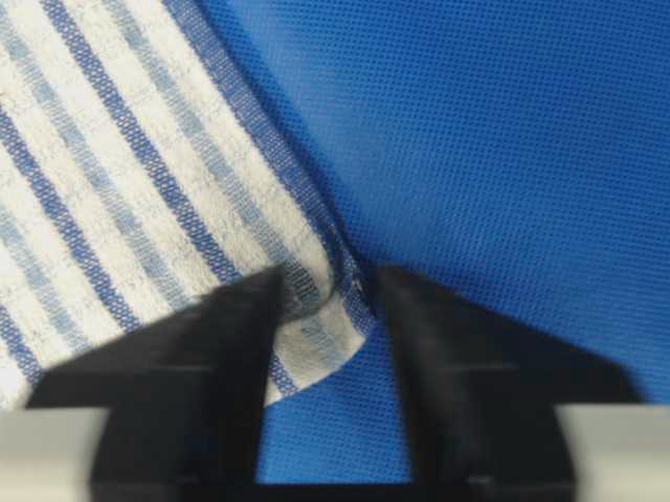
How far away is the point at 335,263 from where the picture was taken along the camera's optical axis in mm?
160

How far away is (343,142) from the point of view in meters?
0.16

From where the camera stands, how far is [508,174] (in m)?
0.15

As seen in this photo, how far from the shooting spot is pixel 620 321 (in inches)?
6.03

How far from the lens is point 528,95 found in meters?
0.15

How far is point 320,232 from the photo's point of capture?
0.523 ft

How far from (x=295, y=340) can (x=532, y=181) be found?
0.220 feet

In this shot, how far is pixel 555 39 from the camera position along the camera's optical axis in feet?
0.50

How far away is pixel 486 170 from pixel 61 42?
0.10 meters

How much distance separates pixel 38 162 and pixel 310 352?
80 mm

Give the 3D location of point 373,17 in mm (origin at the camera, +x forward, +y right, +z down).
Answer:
(153, 10, -55)

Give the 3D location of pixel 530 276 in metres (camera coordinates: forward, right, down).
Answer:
(0.156, 0.046, 0.004)

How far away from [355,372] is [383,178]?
4.7 cm

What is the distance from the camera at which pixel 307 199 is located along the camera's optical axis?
0.16m

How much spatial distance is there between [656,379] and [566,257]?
0.03m

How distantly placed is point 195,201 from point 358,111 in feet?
0.14

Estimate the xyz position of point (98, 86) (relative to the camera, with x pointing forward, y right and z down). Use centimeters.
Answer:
(16.3, -5.5, -4.2)

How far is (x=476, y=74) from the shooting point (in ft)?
0.50
